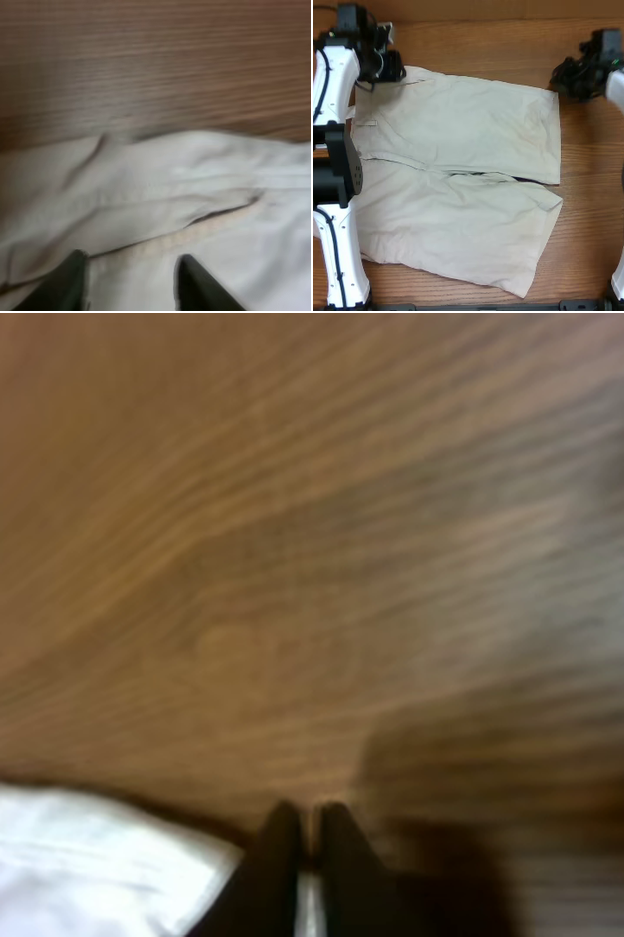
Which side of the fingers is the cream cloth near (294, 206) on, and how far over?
10.7 centimeters right

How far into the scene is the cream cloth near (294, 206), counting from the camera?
19.2 centimeters

